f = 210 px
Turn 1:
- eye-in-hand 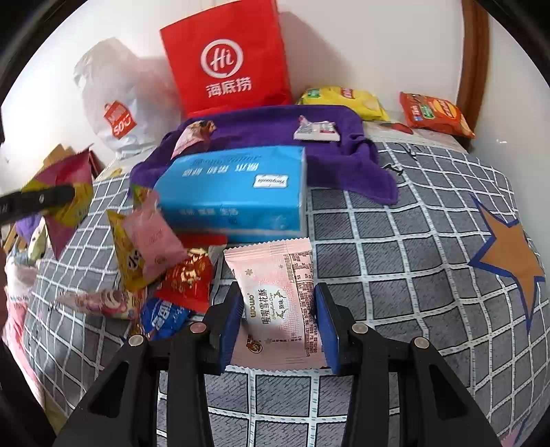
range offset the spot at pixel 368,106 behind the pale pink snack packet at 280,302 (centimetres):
23.3
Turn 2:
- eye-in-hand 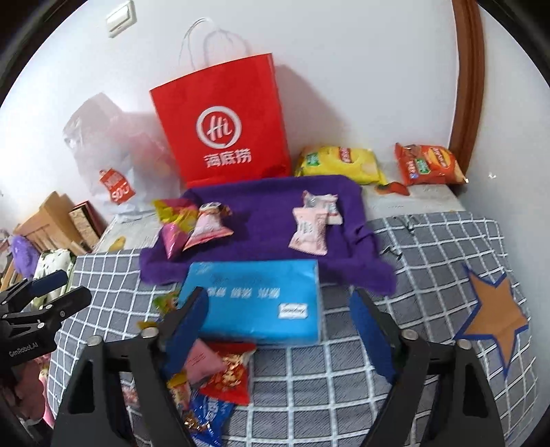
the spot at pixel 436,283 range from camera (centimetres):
22.8
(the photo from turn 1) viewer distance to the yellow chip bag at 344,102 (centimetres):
34.2
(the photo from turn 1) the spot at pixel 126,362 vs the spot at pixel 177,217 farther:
spot at pixel 177,217
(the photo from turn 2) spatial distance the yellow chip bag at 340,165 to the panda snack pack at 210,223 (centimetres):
27.3
